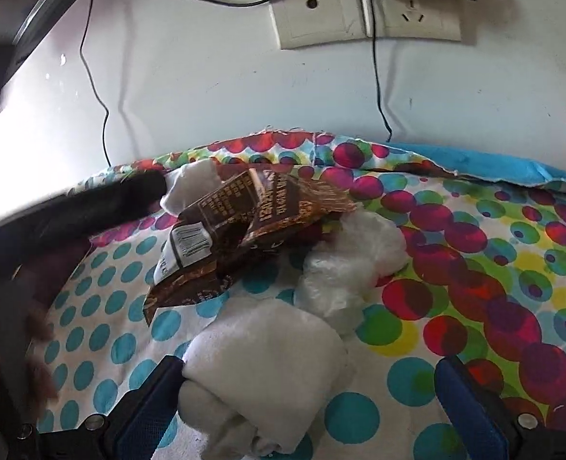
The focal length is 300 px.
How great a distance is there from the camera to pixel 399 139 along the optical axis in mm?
279

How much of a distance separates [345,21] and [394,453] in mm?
310

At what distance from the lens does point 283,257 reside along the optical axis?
197 millimetres

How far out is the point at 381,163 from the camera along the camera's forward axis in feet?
0.771

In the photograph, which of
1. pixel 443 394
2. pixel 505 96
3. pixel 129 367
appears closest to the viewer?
pixel 443 394

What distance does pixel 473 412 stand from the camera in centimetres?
6.4

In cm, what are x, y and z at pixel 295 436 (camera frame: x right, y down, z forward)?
(0.3, 7.8, 9.3)

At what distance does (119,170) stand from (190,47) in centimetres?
20.8

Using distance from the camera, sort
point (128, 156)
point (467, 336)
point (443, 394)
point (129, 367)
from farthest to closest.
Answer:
point (128, 156)
point (129, 367)
point (467, 336)
point (443, 394)

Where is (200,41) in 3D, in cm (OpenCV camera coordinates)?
(-9.7, -21.6, 27.7)

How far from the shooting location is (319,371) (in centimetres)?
10.3

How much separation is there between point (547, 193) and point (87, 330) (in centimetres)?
40.9

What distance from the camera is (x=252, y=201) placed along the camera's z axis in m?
0.169

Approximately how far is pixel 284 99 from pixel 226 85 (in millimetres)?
71

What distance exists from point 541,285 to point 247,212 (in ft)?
0.590

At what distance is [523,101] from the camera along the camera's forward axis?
0.192 m

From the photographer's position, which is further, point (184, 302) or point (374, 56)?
point (374, 56)

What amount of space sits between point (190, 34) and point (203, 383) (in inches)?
13.48

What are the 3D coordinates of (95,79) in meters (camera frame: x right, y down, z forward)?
(-0.293, -0.244, 0.348)

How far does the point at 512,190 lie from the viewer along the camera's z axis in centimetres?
19.4

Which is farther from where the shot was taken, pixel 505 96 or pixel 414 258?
pixel 505 96

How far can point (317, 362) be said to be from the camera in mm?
105

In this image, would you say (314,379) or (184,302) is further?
(184,302)
